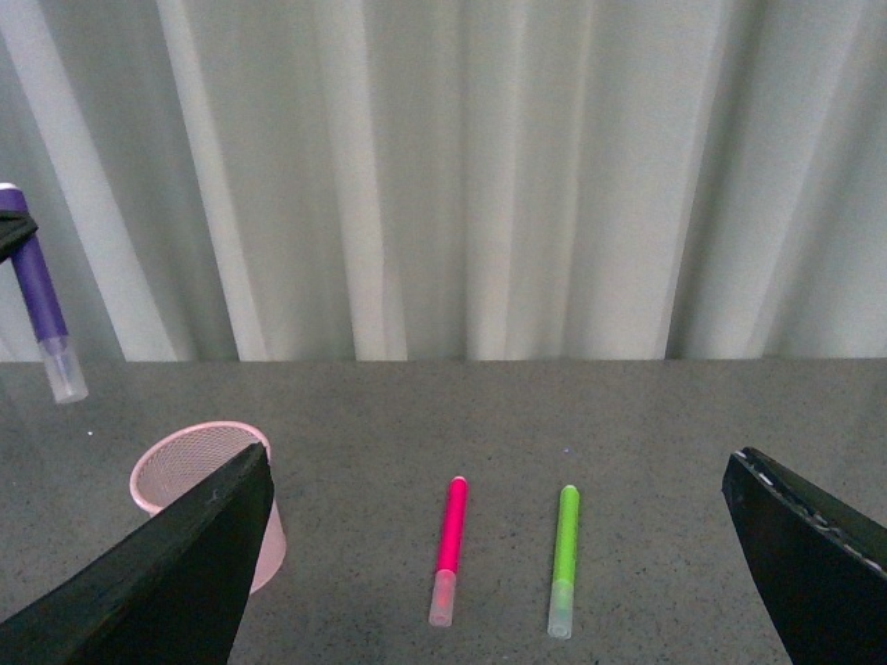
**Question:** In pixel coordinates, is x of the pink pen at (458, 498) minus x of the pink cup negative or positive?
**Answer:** positive

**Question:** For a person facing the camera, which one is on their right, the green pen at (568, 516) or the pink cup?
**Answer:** the pink cup

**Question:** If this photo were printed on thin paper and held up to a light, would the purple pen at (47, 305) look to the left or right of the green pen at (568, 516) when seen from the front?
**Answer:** left

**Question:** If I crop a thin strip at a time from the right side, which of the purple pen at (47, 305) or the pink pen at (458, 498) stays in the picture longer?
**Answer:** the purple pen

